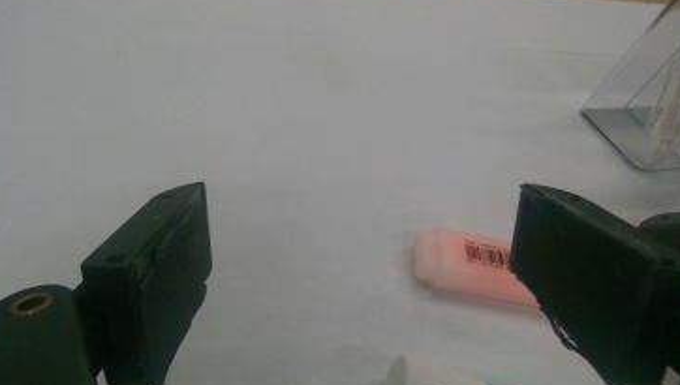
1. Please determine how far apart pixel x=530, y=10 and the highlighter at pixel x=472, y=267 are. Report lengths in cm.
roughly 32.5 cm
2. Which is the more distant of the highlighter at pixel x=472, y=267 and pixel x=530, y=10?
pixel x=530, y=10
3. distance from camera to pixel x=344, y=138, in cm?
roughly 21.5 cm
4. Roughly how far is pixel x=613, y=44 from pixel x=201, y=32 in the actual scene, in cm?
roughly 35.2 cm
5. What distance is pixel x=617, y=38 from the camera at, in cm?
roughly 38.4 cm
